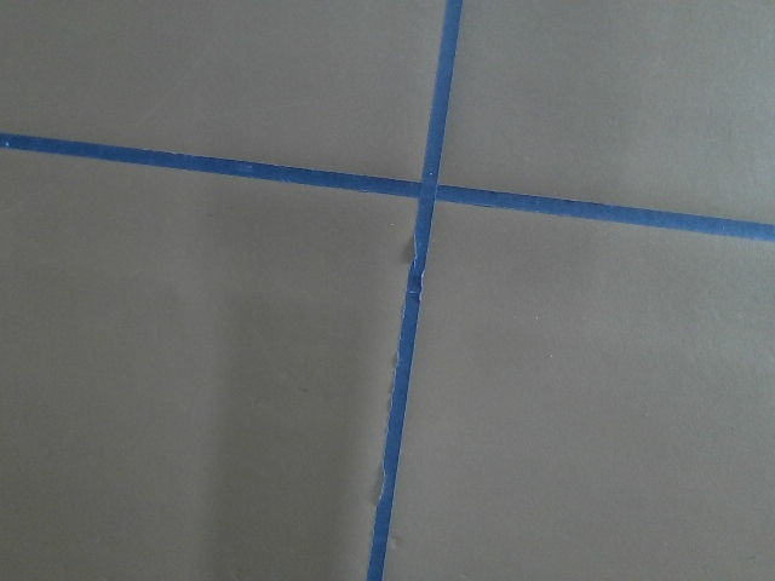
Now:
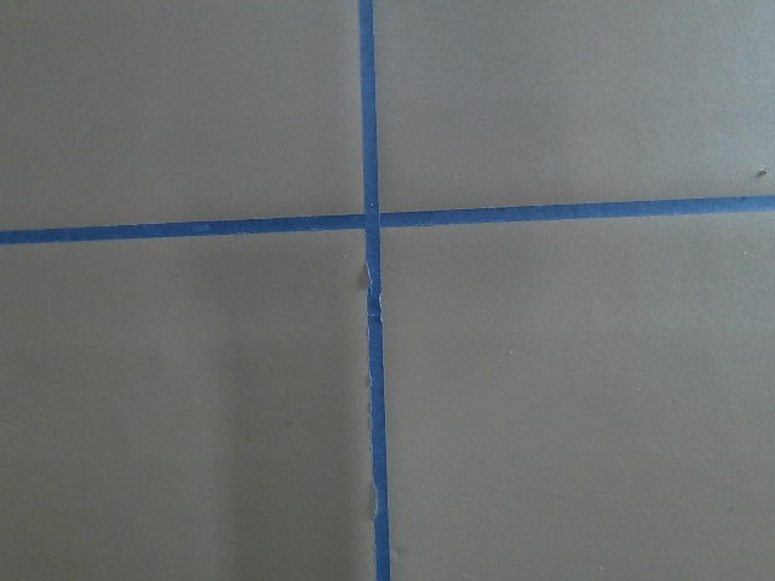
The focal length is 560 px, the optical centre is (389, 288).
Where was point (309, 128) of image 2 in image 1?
[377, 80]
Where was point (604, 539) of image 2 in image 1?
[614, 565]
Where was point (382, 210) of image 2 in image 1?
[440, 181]
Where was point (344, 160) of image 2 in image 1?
[409, 120]
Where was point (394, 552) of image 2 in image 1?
[392, 541]
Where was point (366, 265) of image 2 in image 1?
[413, 238]
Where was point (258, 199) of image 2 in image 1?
[310, 147]
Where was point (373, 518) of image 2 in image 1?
[376, 503]
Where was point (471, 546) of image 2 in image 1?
[474, 548]
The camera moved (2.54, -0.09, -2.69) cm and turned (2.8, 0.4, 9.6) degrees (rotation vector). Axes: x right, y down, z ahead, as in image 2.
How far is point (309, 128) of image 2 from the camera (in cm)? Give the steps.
In image 1: (377, 80)
Lens distortion: small
Without the rotation = (377, 80) rotated by (-2.8, -0.4, -9.6) degrees = (342, 116)
Disparity in x = 342 - 309 = 33 px
Pixels from centre = 342 - 389 = -47 px
Depth = (focal length × move right - pixels from centre × move ahead) / disparity = (560 × 2.54 - (-47) × (-2.69)) / 33 = (1422.4 - 126.43) / 33 = 1295.97 / 33 = 39.3 cm
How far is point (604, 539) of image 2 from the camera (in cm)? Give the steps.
In image 1: (614, 565)
Lens distortion: small
Without the rotation = (614, 565) rotated by (-2.8, -0.4, -9.6) degrees = (661, 556)
Disparity in x = 661 - 604 = 57 px
Pixels from centre = 661 - 389 = 272 px
Depth = (focal length × move right - pixels from centre × move ahead) / disparity = (560 × 2.54 - 272 × (-2.69)) / 57 = (1422.4 - (-731.68)) / 57 = 2154.08 / 57 = 37.8 cm
